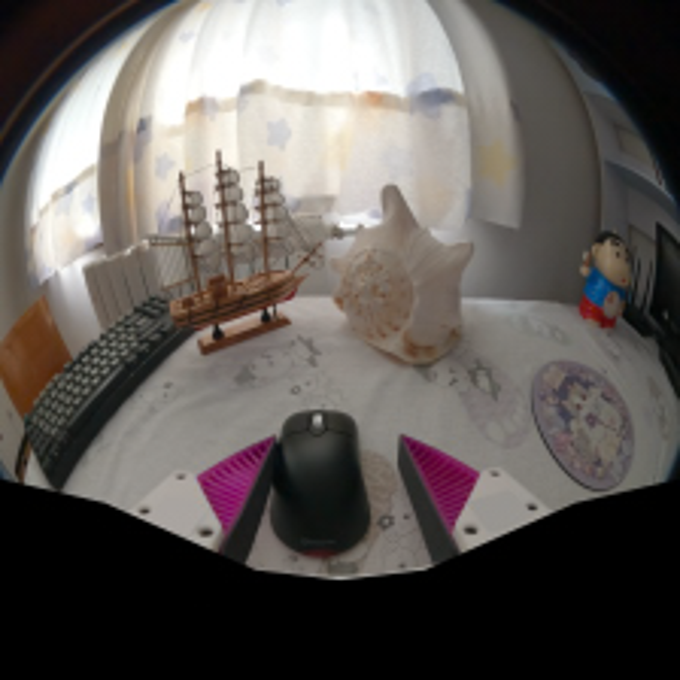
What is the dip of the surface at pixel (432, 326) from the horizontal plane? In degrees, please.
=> 80
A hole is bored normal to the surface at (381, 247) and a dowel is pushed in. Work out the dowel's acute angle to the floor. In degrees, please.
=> 39
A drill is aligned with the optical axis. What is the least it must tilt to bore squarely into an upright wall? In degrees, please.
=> 34
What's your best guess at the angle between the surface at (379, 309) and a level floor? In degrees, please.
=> 85
